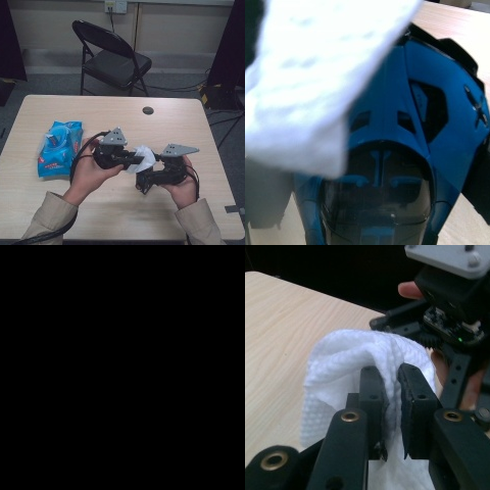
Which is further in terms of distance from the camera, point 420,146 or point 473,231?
point 473,231

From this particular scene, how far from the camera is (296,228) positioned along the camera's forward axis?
0.628ft

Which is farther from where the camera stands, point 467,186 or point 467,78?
point 467,186

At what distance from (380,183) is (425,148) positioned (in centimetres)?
1.7

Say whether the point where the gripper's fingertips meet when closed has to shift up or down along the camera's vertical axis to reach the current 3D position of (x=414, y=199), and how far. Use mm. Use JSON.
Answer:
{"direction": "down", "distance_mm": 18}

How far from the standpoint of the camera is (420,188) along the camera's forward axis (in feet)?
0.229

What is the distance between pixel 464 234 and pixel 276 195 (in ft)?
0.532

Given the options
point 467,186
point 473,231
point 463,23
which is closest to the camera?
point 467,186

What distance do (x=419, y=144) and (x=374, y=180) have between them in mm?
17

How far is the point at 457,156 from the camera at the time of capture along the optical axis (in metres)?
0.070

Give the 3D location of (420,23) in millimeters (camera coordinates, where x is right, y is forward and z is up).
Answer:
(103, 444, 197)

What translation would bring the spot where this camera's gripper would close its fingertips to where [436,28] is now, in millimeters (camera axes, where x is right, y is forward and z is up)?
(126, 306, 182)

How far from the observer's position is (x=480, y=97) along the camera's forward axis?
6.5 centimetres

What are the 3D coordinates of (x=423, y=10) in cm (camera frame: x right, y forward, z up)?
(11.9, 48.3, 24.0)

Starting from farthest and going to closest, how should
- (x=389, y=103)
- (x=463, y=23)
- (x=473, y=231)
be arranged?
(x=463, y=23) → (x=473, y=231) → (x=389, y=103)

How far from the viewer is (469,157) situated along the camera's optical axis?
7.1 centimetres

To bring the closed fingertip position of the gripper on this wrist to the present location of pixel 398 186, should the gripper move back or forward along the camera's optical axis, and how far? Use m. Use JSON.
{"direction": "back", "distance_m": 0.044}

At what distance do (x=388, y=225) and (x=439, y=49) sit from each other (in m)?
0.055

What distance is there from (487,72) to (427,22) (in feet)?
0.626

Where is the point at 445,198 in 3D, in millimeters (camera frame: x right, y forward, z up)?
(26, 75, -25)

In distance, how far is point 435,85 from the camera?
61 mm

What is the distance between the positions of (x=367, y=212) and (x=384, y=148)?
2.2 centimetres

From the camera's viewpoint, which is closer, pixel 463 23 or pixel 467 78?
pixel 467 78

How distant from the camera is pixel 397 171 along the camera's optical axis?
6.7 cm

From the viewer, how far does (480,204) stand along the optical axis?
7.9 cm

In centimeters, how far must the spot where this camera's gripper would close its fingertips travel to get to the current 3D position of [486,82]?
24.6

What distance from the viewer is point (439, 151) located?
68mm
